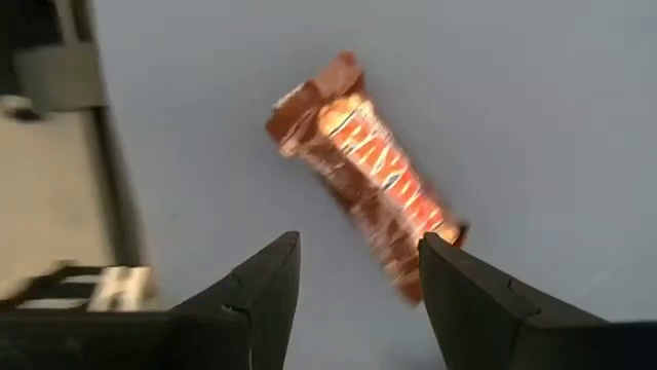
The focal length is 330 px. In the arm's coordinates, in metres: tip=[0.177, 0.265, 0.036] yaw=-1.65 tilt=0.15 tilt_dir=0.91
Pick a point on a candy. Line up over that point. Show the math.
Candy: pixel (364, 176)
Going straight down, the gripper lands at: (363, 221)
Gap right in the image: about 0.000 m
Gap up in the image: about 0.018 m
Image right, in the arm's axes = (cos(yaw), sin(yaw)) = (cos(-1.65), sin(-1.65)) = (-0.079, -0.997)
Image up, in the arm's axes = (-sin(yaw), cos(yaw)) = (0.997, -0.079)
Move = gap right * image right + gap up * image up = 0.000 * (-0.079, -0.997) + 0.018 * (0.997, -0.079) = (0.018, -0.001) m
New position = tip + move = (0.177, 0.265) + (0.018, -0.001) = (0.195, 0.264) m
Distance to move = sqrt(0.018^2 + (-0.001)^2) = 0.018 m
Lined up before moving (within 0.02 m)? 0.018 < 0.02, so yes
